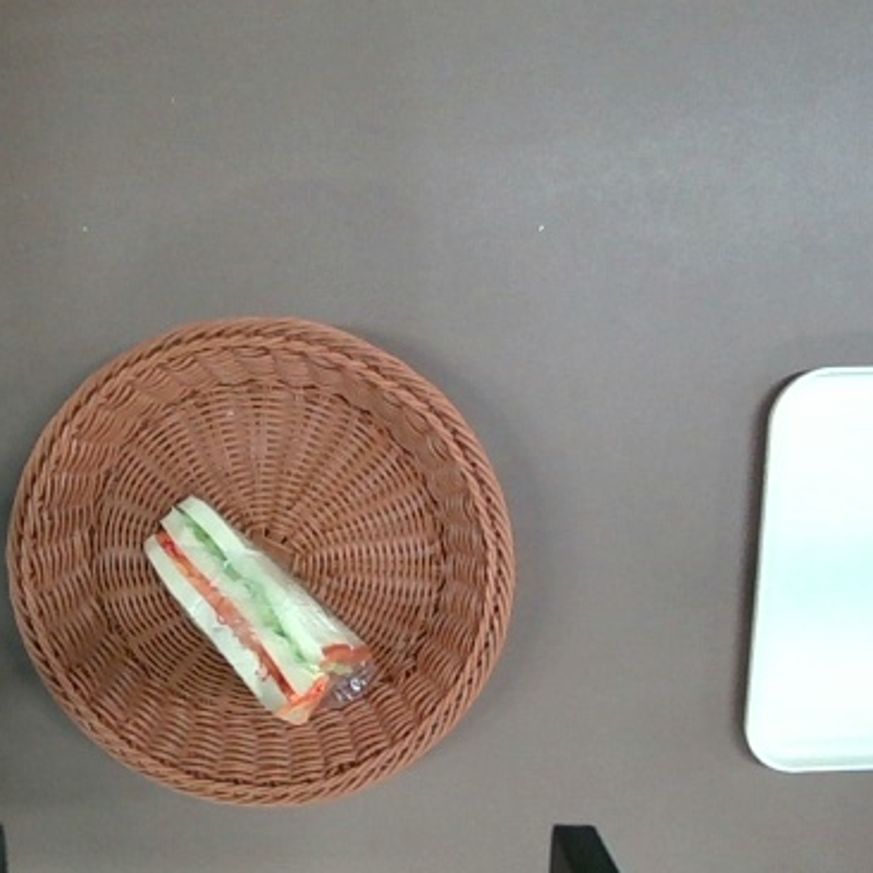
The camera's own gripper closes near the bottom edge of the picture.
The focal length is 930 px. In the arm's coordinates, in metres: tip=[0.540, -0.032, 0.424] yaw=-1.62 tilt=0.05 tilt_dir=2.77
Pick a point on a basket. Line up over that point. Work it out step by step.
Basket: pixel (325, 447)
Where the gripper would land: (341, 485)
Error right in the picture: about -0.010 m
Error up in the picture: about 0.023 m
Picture right, in the arm's axes = (cos(yaw), sin(yaw)) = (cos(-1.62), sin(-1.62)) = (-0.049, -0.999)
Picture up, in the arm's axes = (-sin(yaw), cos(yaw)) = (0.999, -0.049)
Move = error right * picture right + error up * picture up = -0.010 * (-0.049, -0.999) + 0.023 * (0.999, -0.049) = (0.023, 0.009) m
Goal = tip + move = (0.540, -0.032) + (0.023, 0.009) = (0.563, -0.023) m
Length of the move = sqrt(0.023^2 + 0.009^2) = 0.025 m
Already lined up (within 0.02 m)? 0.025 >= 0.02, so no
